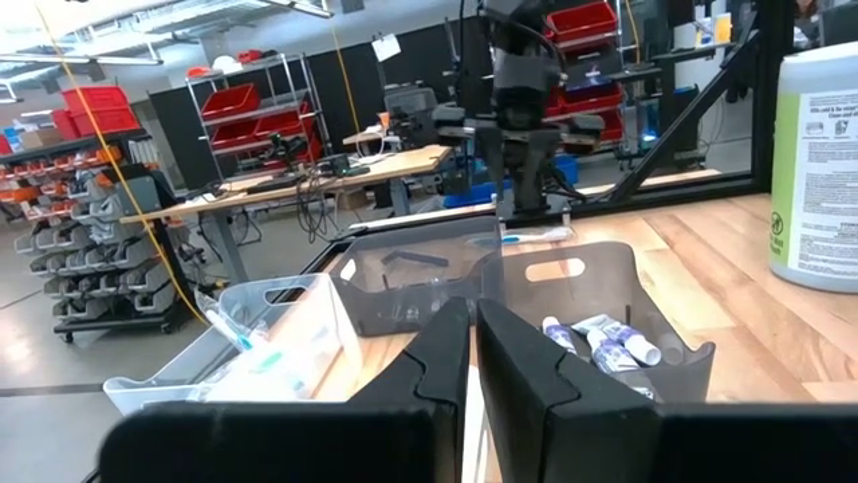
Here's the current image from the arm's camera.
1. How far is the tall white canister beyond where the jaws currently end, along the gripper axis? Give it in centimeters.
about 28.5 centimetres
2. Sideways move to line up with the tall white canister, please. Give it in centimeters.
right 32.8 centimetres
